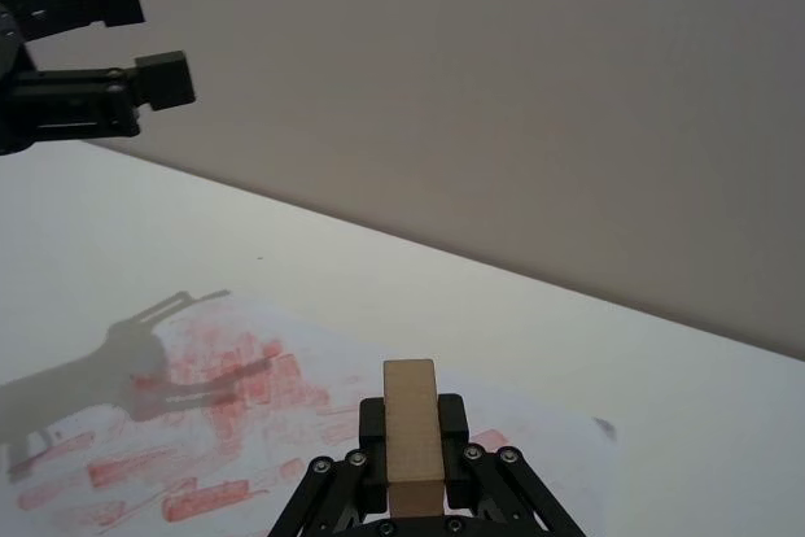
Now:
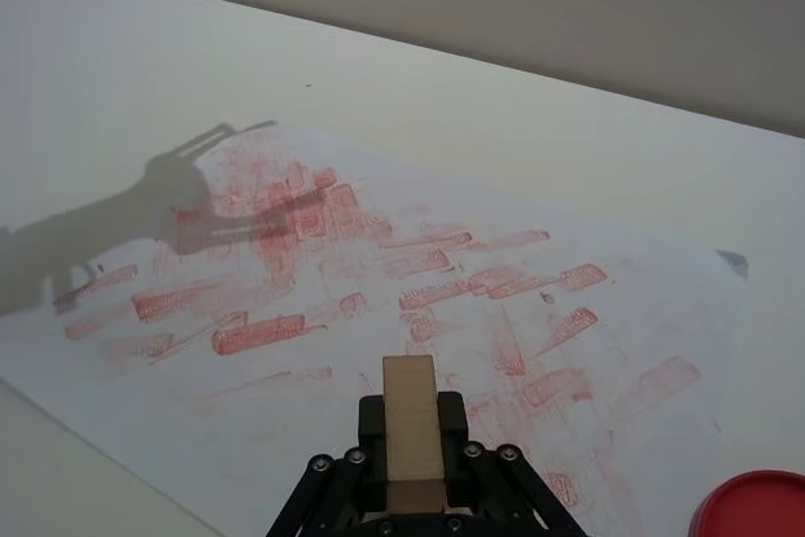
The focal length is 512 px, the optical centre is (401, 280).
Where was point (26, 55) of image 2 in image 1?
[0, 218]
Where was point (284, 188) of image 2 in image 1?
[235, 357]
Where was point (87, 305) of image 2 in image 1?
[42, 473]
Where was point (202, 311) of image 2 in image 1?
[154, 478]
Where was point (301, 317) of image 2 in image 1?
[245, 482]
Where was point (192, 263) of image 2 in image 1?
[147, 430]
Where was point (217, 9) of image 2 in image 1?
[182, 182]
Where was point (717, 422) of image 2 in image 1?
out of view
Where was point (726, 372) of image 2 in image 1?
[602, 527]
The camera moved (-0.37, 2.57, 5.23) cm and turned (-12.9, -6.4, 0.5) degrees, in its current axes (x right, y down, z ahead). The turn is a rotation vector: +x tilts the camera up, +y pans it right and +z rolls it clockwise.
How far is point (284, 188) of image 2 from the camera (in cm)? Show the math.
Match in image 1: (235, 357)
Lens distortion: small
With the camera's turn undone = (235, 357) rotated by (12.9, 6.4, -0.5) degrees = (298, 242)
Parallax in y = 242 − 188 = 54 px
Pixels from centre = 242 − 280 = -38 px
Depth = (focal length × move down − pixels from centre × move ahead) ÷ parallax = (512 × 2.57 − (-38) × 5.23) ÷ 54 = (1315.84 − (-198.74)) ÷ 54 = 1514.58 ÷ 54 = 28.0 cm
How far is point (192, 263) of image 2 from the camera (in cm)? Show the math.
Match in image 1: (147, 430)
Lens distortion: small
With the camera's turn undone = (147, 430) rotated by (12.9, 6.4, -0.5) degrees = (224, 308)
Parallax in y = 308 − 263 = 45 px
Pixels from centre = 308 − 280 = 28 px
Depth = (focal length × move down − pixels from centre × move ahead) ÷ parallax = (512 × 2.57 − 28 × 5.23) ÷ 45 = (1315.84 − 146.44) ÷ 45 = 1169.4 ÷ 45 = 26.0 cm
